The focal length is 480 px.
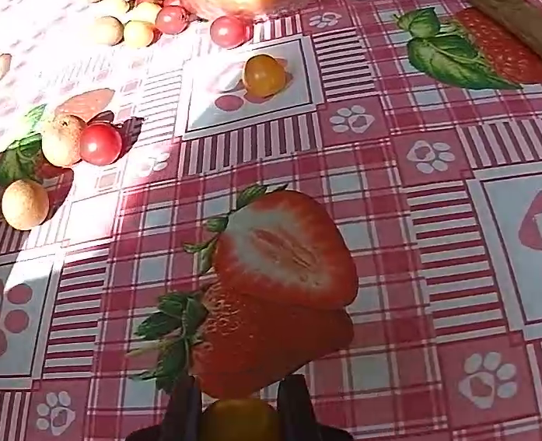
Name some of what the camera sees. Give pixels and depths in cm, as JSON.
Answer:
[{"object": "yellow tomato", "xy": [241, 439], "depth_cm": 10.3}]

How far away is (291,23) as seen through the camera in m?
0.27

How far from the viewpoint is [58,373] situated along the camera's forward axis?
0.17 meters

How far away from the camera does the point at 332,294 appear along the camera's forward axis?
0.531ft

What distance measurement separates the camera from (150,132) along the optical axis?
241 millimetres

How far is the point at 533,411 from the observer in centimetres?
12.1

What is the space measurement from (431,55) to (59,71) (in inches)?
10.07

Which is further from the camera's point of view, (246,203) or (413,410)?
(246,203)

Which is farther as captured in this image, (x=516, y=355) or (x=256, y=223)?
(x=256, y=223)

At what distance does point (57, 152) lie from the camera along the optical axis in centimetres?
22.9

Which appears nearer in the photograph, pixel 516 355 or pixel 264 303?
pixel 516 355

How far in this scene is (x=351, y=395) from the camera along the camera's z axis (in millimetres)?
140

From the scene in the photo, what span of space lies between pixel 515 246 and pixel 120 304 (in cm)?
15.2

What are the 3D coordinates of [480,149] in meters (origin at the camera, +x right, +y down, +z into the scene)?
(0.087, -0.031, 0.184)

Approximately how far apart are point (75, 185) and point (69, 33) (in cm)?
20.1

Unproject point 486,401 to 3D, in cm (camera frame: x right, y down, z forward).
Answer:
(6.7, 5.3, 12.8)

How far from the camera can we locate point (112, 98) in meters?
0.27

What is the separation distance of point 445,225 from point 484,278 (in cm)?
2.6
